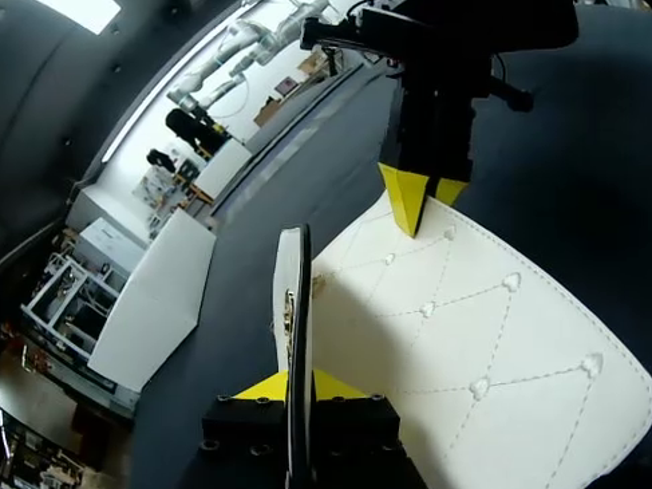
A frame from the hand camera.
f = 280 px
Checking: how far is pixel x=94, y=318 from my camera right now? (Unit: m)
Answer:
2.685
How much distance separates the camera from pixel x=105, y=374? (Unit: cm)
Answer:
45.4
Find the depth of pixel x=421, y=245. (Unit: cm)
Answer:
14.8
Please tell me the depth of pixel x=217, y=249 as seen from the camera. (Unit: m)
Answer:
0.681
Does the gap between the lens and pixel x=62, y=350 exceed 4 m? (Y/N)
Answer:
N
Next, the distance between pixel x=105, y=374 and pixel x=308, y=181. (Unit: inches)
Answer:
24.7
